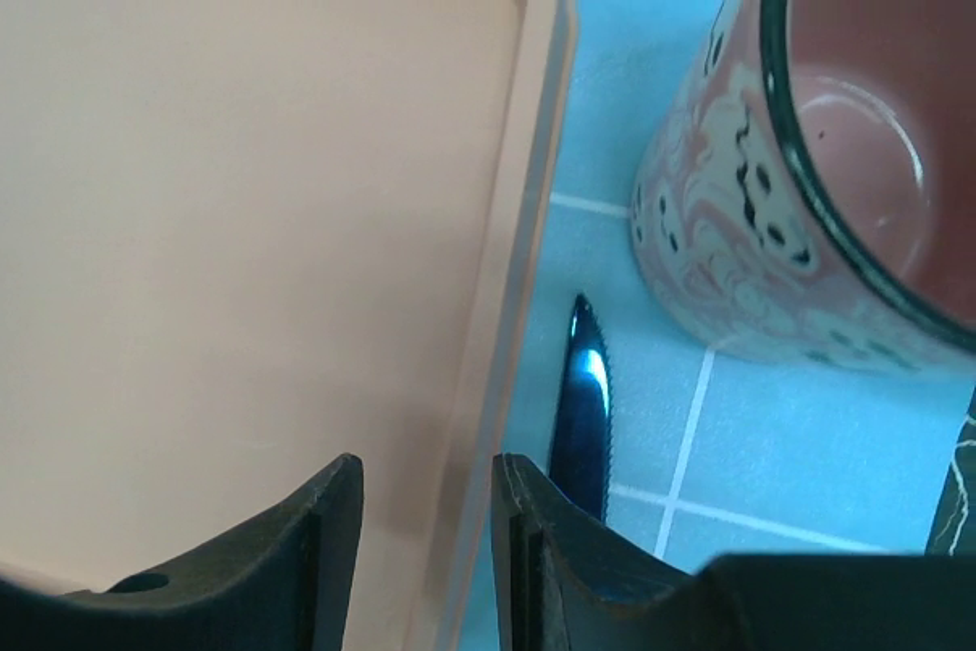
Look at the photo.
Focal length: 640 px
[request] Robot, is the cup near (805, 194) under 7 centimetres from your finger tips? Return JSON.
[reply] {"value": false}
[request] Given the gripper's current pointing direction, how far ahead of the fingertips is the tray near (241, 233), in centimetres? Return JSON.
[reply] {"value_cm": 7.4}
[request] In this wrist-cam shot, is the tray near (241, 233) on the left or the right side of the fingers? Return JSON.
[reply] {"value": "left"}
